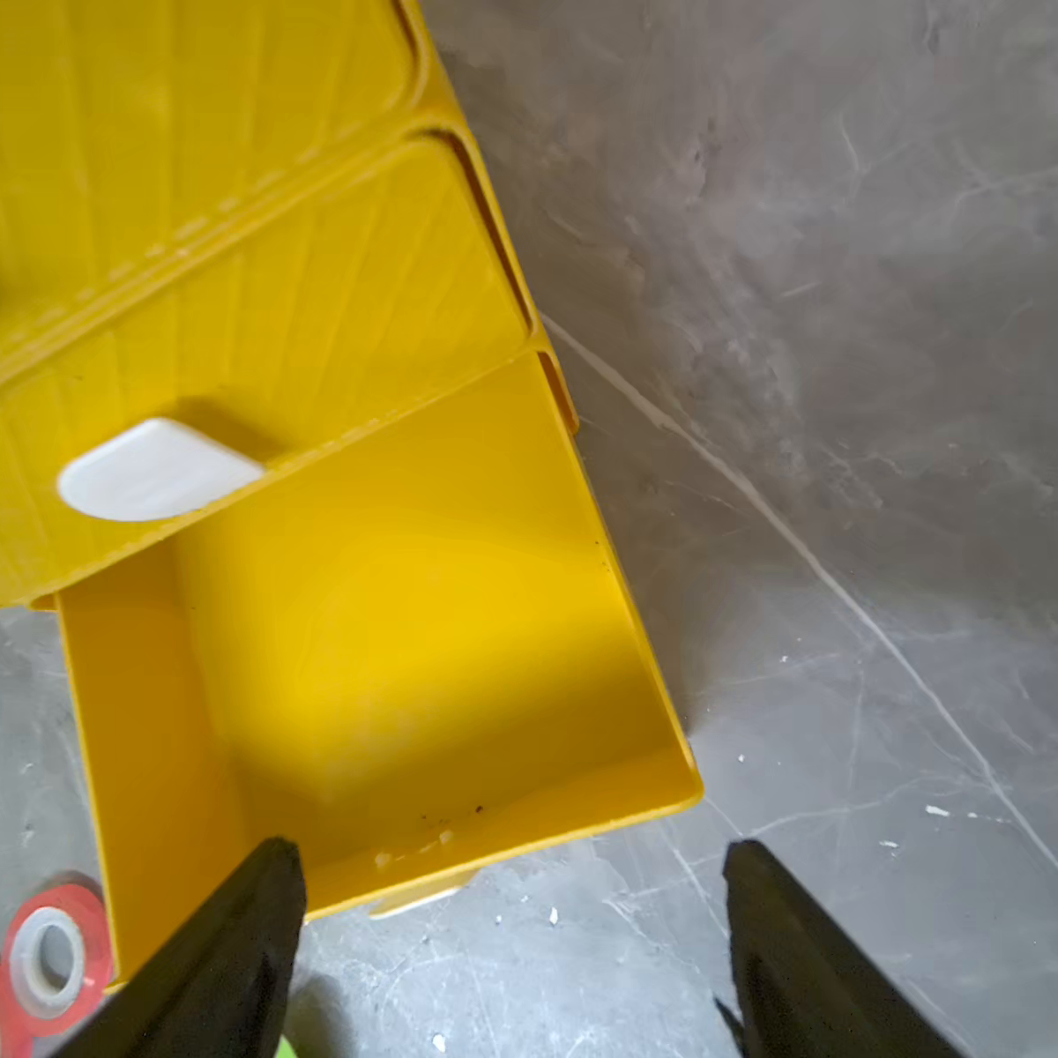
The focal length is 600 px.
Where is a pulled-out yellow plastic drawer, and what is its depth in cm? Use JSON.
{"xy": [368, 674], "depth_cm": 23.5}
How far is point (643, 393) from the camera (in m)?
0.226
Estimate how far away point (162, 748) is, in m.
0.224
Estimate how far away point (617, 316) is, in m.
0.233
